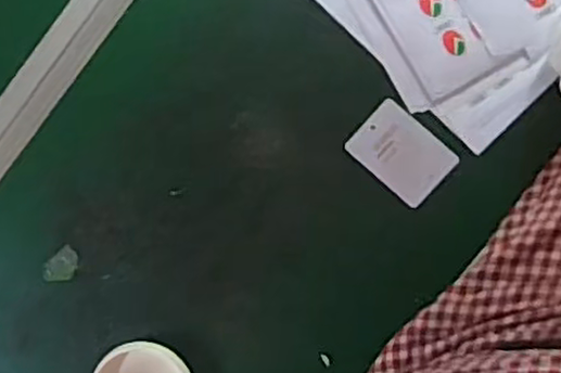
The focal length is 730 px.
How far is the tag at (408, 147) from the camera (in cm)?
53.9
